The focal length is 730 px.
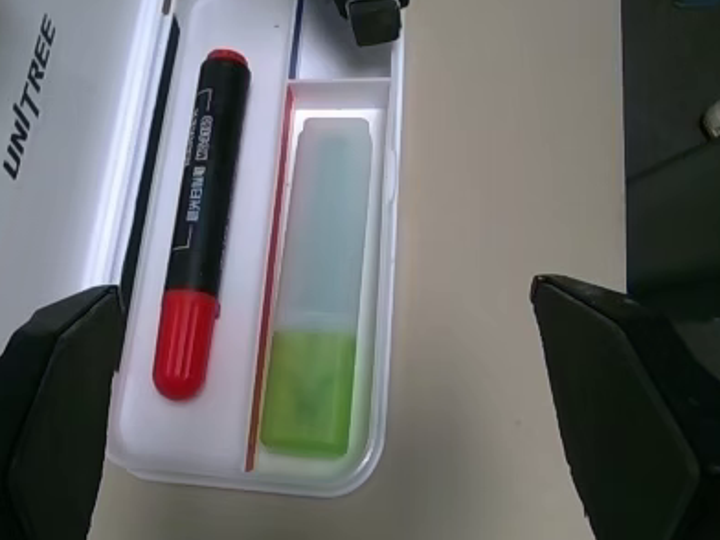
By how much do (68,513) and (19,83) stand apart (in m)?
0.145

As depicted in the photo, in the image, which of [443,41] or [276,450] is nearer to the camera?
[276,450]

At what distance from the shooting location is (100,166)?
0.764ft

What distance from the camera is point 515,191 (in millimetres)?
246

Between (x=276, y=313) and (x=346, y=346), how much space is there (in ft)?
0.081

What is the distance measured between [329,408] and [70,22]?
145mm

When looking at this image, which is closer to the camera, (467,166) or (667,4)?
(467,166)

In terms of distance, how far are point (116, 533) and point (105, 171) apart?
11.6 centimetres

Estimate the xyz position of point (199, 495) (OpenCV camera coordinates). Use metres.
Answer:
(-0.048, 0.067, 0.211)

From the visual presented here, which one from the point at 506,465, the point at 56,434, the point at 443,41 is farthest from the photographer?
the point at 443,41

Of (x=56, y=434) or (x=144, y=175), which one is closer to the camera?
(x=56, y=434)

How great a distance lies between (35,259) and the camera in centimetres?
20.0

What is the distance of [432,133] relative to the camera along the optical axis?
0.257 metres

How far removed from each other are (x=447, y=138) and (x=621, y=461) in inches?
6.86

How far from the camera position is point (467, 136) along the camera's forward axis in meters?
0.255

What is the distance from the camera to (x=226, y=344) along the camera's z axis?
0.226 meters

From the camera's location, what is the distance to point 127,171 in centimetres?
23.9

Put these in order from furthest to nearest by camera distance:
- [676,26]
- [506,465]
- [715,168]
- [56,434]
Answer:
[676,26], [715,168], [506,465], [56,434]

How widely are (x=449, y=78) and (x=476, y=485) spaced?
14.1cm

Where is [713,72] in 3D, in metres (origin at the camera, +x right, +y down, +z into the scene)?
(0.506, -0.285, 1.112)

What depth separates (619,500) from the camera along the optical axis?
0.097m

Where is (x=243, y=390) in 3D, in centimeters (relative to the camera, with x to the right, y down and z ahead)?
(-3.6, 3.7, 22.1)

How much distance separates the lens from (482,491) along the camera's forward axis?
0.689 ft
